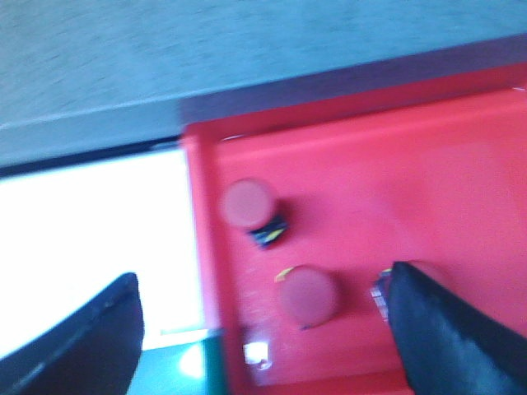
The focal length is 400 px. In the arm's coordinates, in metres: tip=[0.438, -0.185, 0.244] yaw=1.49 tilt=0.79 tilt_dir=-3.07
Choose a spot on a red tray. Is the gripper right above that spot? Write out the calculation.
Red tray: pixel (420, 181)
Where the gripper would land: (313, 341)
Error right in the picture ≈ 0.102 m
Error up in the picture ≈ 0.125 m
Picture right, in the arm's axes = (cos(yaw), sin(yaw)) = (cos(1.49), sin(1.49)) = (0.081, 0.997)
Picture up, in the arm's axes = (-sin(yaw), cos(yaw)) = (-0.997, 0.081)
Move = error right · picture right + error up · picture up = 0.102 · (0.081, 0.997) + 0.125 · (-0.997, 0.081) = (-0.116, 0.112) m
Goal = tip + move = (0.438, -0.185) + (-0.116, 0.112) = (0.322, -0.073) m
Length of the move = √((-0.116)² + 0.112²) = 0.161 m
Lined up (within 0.02 m)? 0.161 ≥ 0.02, so no
